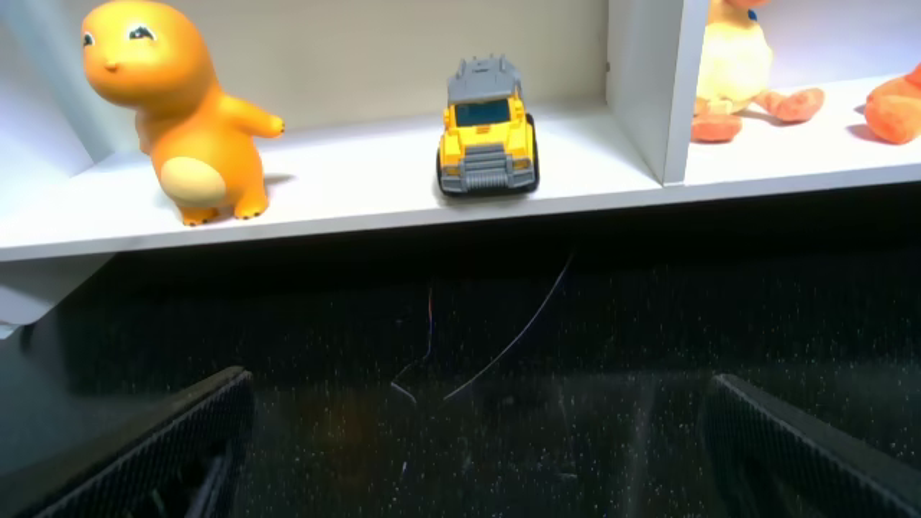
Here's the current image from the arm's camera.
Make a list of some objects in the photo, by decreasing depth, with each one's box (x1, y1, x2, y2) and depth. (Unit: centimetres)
1. orange dinosaur figurine: [692, 0, 825, 142], 30.7 cm
2. yellow toy truck: [436, 56, 540, 196], 26.3 cm
3. orange dinosaur figurine: [82, 0, 285, 226], 25.6 cm

